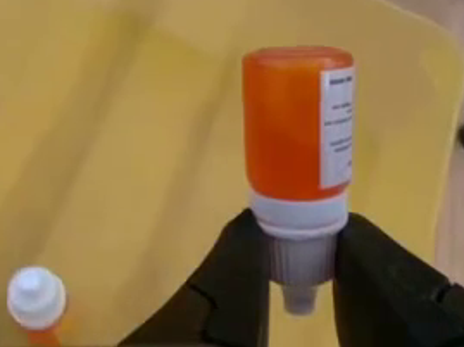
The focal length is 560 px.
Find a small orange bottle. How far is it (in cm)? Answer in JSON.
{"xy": [297, 78], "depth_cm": 9.2}
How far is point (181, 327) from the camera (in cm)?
6.2
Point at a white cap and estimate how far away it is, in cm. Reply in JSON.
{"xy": [37, 289], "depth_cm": 16.7}
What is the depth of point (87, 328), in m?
0.202
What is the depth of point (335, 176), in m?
0.096
